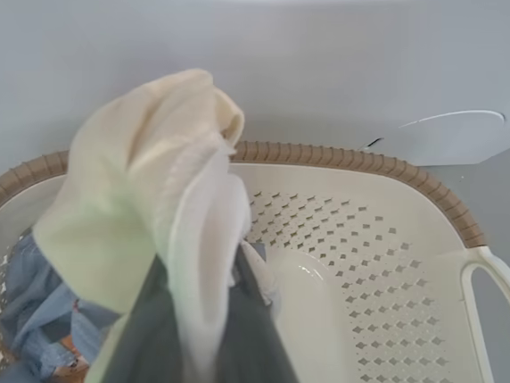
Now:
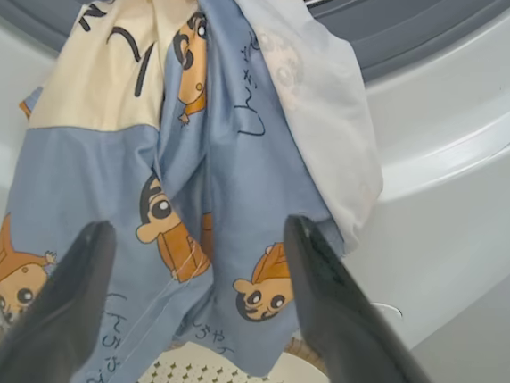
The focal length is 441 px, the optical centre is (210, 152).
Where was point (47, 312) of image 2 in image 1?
on the gripper
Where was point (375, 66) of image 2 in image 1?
out of view
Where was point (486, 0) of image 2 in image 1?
out of view
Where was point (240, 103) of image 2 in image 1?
out of view
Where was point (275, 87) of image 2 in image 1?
out of view
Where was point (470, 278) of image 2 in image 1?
out of view
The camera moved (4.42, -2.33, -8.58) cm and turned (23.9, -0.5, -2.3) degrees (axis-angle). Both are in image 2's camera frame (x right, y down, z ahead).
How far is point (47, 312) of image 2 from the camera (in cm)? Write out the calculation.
Same point in image 1: it moves with the camera, so can't triangulate
Depth ≈ 7.6 cm
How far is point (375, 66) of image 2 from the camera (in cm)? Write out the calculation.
Same point in image 1: out of view, so can't triangulate
Depth ≈ 22.0 cm
